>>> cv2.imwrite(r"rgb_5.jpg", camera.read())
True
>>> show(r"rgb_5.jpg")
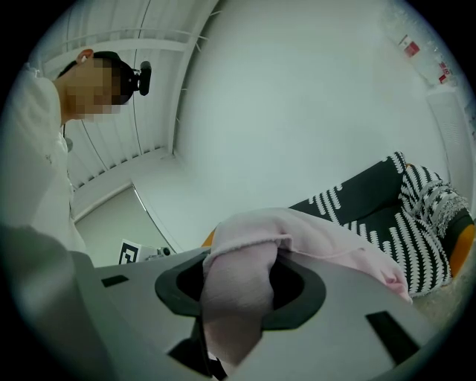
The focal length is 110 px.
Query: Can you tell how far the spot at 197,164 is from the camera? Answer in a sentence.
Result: I'd say 191.1 cm.
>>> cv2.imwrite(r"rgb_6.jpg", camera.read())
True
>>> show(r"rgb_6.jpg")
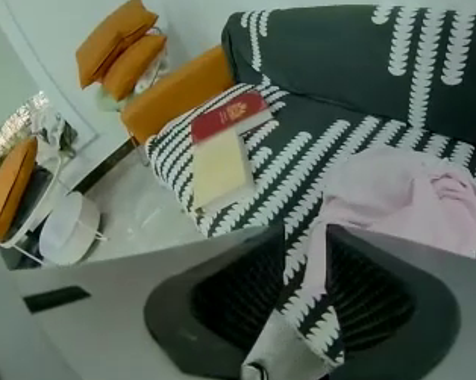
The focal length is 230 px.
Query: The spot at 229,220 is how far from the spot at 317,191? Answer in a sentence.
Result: I get 22.9 cm.
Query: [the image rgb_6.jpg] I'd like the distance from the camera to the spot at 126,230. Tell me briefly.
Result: Estimated at 139.6 cm.
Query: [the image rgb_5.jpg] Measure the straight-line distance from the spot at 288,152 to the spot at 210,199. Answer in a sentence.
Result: I'd say 168.0 cm.
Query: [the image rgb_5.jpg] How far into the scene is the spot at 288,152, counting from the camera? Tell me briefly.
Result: About 89.2 cm from the camera.
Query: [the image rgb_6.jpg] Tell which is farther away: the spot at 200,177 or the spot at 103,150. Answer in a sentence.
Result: The farther one is the spot at 103,150.
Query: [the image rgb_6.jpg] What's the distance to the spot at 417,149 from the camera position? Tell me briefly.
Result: 45.0 cm from the camera.
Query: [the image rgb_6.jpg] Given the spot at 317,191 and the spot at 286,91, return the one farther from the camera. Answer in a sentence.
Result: It would be the spot at 286,91.
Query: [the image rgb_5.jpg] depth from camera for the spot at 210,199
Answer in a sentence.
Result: That's 214.0 cm.
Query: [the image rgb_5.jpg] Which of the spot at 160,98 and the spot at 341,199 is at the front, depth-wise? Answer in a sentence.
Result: It looks like the spot at 341,199 is nearer.
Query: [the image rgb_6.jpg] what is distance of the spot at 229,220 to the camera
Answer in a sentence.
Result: That's 60.4 cm.
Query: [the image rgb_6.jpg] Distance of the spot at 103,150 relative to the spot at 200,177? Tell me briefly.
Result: 149.2 cm or so.
